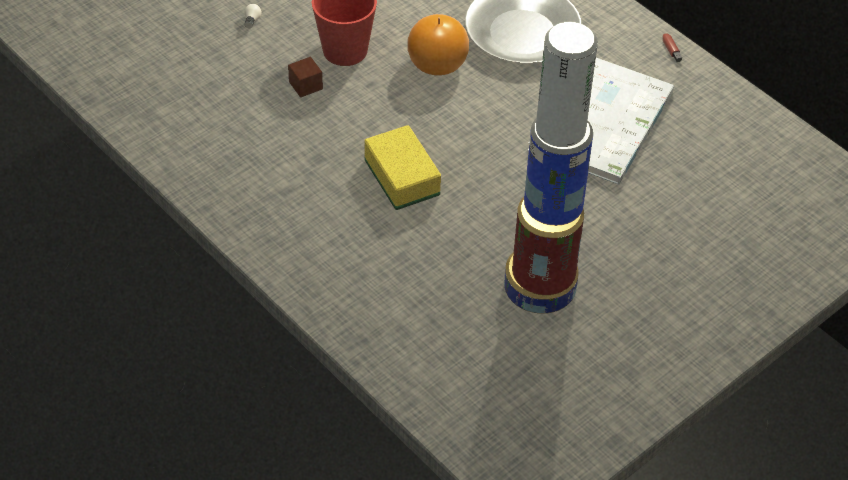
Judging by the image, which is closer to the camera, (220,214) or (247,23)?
(220,214)

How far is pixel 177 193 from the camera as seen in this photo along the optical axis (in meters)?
2.084

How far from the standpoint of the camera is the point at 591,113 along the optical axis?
216.7 cm

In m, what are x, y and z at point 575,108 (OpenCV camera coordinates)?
(0.154, -0.134, 1.733)

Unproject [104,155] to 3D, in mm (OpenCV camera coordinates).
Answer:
(-599, -158, 3197)

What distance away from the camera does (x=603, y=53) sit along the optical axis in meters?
2.260

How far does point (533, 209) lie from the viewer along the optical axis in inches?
73.25

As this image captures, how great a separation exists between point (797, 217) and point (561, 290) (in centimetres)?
33.9

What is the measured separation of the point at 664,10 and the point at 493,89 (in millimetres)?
736

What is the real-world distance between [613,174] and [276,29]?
1.661ft

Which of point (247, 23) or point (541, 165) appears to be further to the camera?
point (247, 23)

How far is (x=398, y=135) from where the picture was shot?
6.898 feet

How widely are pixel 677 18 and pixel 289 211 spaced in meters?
1.020

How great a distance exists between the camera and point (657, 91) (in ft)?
7.203

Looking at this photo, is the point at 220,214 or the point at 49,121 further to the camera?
the point at 49,121

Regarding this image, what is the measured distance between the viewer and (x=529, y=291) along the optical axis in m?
1.945

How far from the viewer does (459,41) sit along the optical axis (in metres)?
2.181

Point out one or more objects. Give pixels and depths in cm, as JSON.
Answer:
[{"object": "can", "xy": [545, 253], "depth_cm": 188.6}]
